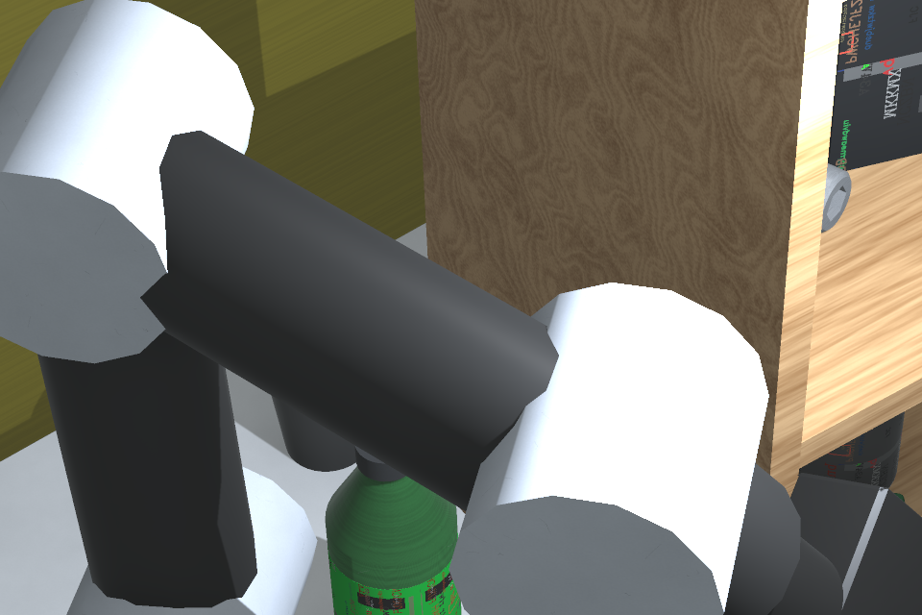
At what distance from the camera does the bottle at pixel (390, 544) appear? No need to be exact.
about 126 cm
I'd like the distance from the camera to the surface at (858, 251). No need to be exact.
about 121 cm
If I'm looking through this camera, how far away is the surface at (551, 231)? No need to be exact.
about 121 cm
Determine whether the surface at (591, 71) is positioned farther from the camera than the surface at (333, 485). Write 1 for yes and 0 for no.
0
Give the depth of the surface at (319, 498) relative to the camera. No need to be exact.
about 147 cm
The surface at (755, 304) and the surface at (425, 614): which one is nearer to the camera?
the surface at (755, 304)
